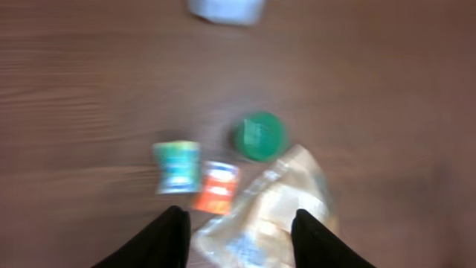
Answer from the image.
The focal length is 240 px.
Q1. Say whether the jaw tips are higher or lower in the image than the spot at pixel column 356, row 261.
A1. The jaw tips are higher in the image.

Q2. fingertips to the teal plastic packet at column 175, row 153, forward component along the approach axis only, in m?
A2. Something like 0.230m.

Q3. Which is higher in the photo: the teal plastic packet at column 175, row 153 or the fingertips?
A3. In the photo, the teal plastic packet at column 175, row 153 appears higher than the fingertips.

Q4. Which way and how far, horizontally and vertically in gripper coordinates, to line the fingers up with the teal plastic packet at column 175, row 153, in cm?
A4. Go 9.1cm left and 10.5cm down.

